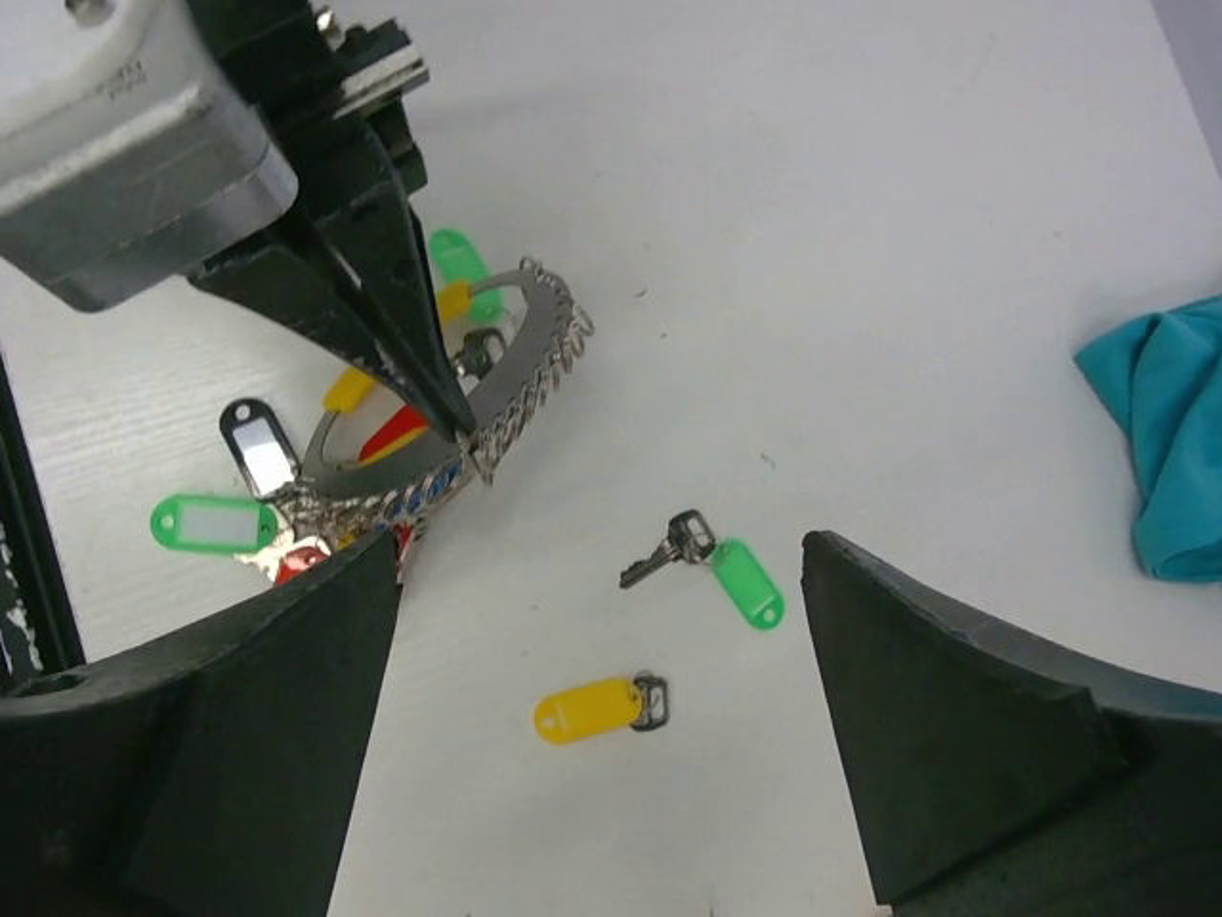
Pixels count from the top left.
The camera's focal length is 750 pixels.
the yellow tag at column 575, row 715 max extent (cm): 4.8
depth to the green-tagged key at column 193, row 524 (cm): 30.1
the green-tagged key at column 193, row 524 breadth (cm): 2.3
the yellow tag at column 575, row 715_width (cm): 2.1
the yellow tag at column 575, row 715 / the green-tagged key at column 193, row 524 distance (cm): 17.6
